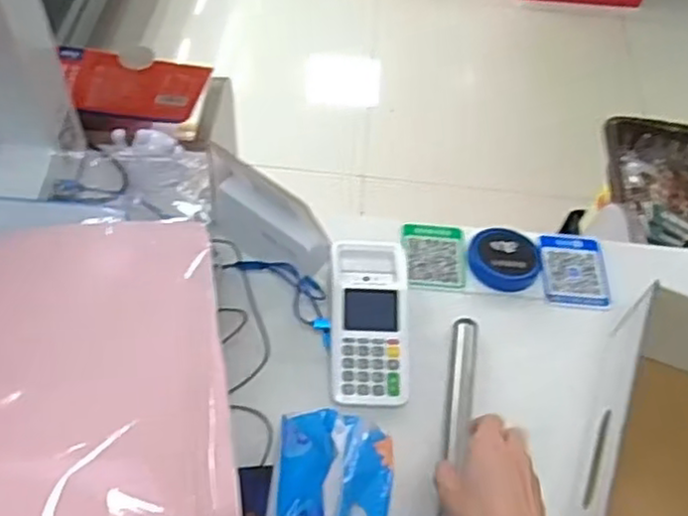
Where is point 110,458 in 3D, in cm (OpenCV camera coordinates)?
(-13.9, 12.0, 41.6)

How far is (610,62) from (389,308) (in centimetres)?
172.3

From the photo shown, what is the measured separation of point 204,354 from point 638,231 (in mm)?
593

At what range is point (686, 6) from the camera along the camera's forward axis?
206.1 cm

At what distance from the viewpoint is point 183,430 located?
16.98 inches

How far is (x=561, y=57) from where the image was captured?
2.124 m

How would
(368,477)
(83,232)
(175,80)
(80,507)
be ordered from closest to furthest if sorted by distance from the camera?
(80,507) < (83,232) < (368,477) < (175,80)

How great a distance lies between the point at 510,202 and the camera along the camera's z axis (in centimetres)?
170.7

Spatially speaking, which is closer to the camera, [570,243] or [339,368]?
[339,368]

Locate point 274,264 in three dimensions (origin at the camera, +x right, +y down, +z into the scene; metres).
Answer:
(-0.070, 0.007, 0.713)

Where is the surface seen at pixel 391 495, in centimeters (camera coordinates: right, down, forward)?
(4.0, 20.3, 60.9)

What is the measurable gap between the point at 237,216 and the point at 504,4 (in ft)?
5.778

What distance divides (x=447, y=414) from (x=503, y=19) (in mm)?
1835

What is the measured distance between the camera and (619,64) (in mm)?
2116

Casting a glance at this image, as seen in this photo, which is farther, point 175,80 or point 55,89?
point 175,80

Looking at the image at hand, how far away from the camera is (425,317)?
2.394ft

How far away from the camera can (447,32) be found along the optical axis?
2.489m

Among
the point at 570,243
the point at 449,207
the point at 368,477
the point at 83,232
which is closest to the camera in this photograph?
the point at 83,232

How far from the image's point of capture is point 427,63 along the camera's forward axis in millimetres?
2605

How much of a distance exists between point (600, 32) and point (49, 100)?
1.880m

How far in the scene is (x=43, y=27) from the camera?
51.2cm

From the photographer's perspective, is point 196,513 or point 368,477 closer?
point 196,513

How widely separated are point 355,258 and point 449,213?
101.9 cm
